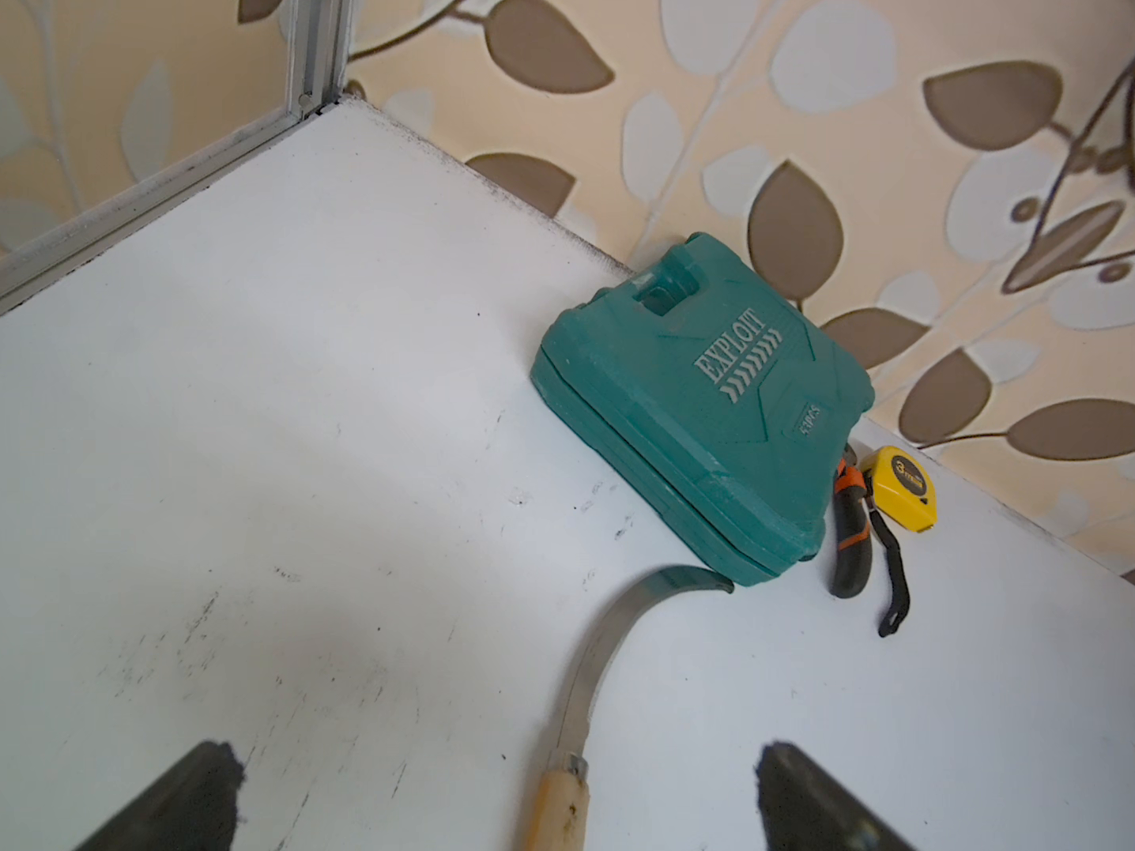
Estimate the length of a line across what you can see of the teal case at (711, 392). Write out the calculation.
Actual size ≈ 17.9 cm
Edge pixels: (609, 289), (825, 507)
Apparent size = √((825 - 609)² + (507 - 289)²) = 307 px
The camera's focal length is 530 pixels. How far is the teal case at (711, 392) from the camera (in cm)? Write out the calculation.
Depth = focal length × actual size / apparent size = 530 × 17.9 / 307 = 30.9 cm
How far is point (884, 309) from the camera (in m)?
0.47
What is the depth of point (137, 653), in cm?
19.5
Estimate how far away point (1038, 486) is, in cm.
53.8
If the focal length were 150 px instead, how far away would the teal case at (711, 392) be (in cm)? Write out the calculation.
Depth = focal length × actual size / apparent size = 150 × 17.9 / 307 = 8.7 cm
